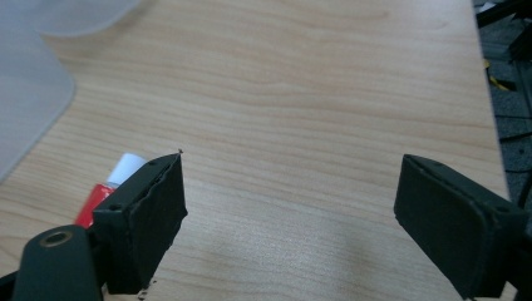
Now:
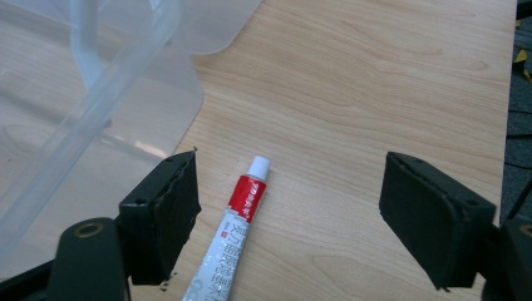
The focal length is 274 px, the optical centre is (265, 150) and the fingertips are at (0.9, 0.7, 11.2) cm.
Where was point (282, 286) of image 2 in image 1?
out of view
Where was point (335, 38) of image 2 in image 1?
[256, 12]
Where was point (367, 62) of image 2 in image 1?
[296, 33]
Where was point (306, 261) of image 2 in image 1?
out of view
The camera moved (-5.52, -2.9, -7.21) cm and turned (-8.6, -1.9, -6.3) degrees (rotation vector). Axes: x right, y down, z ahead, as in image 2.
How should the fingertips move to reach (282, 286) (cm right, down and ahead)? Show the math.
Match in image 1: out of view, so can't triangulate
Depth ≈ 18.3 cm
Right of the camera = (x − centre x) × depth / focal length = (282 − 265) × 18.3 / 274 = 1.1 cm
Down from the camera = (y − centre y) × depth / focal length = (286 − 150) × 18.3 / 274 = 9.1 cm
From the fingertips = (right, down, depth) − fingertips = (1.1, 9.1, 18.3) − (0.9, 0.7, 11.2) = (0.2, 8.4, 7.1) cm
Would the fingertips close on that exact spot? no
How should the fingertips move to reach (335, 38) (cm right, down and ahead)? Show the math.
Match in image 1: (256, 12)
Lens distortion: small
Corrected for the turn = (256, 12) rotated by (8.6, 1.9, 6.3) degrees = (284, -44)
Disparity in y = -44 − 38 = -82 px
Pixels from centre = -44 − 150 = -194 px
Depth = (focal length × move down − pixels from centre × move ahead) / disparity = (274 × (-2.9) − (-194) × (-7.21)) / (-82) = (-794.6 − 1398.74) / (-82) = -2193.34 / (-82) = 26.7 cm
Right of the camera = (x − centre x) × depth / focal length = (335 − 265) × 26.7 / 274 = 6.8 cm
Down from the camera = (y − centre y) × depth / focal length = (38 − 150) × 26.7 / 274 = -10.9 cm
From the fingertips = (right, down, depth) − fingertips = (6.8, -10.9, 26.7) − (0.9, 0.7, 11.2) = (5.9, -11.6, 15.5) cm
Would the fingertips close on that exact spot? no
